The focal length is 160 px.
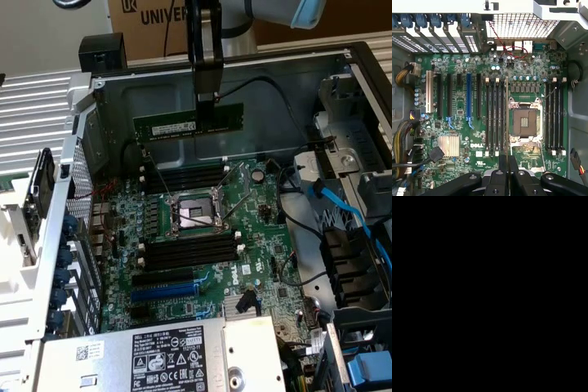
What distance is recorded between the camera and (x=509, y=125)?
0.34 m

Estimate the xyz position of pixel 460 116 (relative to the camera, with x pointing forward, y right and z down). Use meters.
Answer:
(0.345, -0.062, 0.040)

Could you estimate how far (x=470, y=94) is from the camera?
34.1 centimetres

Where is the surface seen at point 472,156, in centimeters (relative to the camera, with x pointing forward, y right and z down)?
(34.3, -3.8, 12.6)

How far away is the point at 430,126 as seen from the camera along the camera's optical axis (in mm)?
346

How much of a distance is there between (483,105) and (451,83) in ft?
0.27

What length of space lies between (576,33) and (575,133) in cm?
18.6

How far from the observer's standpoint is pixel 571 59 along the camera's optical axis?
32.6cm

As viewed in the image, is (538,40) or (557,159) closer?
(538,40)

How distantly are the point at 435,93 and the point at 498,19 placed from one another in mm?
200

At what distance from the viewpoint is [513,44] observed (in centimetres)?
32.9

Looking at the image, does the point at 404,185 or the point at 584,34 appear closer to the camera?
the point at 584,34

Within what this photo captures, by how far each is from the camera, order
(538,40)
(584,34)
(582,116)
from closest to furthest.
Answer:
(584,34) < (582,116) < (538,40)

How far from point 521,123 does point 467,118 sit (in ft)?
0.37

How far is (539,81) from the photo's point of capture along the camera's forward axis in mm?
341

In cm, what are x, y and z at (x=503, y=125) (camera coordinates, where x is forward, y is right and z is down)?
(34.0, 2.8, 5.9)

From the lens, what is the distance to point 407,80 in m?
0.33

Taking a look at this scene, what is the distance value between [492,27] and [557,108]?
208mm

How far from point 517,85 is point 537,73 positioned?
5.1 cm

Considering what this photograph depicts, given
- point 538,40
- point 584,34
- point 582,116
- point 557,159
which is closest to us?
point 584,34

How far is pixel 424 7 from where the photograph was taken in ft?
0.63

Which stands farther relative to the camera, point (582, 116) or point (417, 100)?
point (417, 100)

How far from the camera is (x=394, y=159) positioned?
0.960 feet
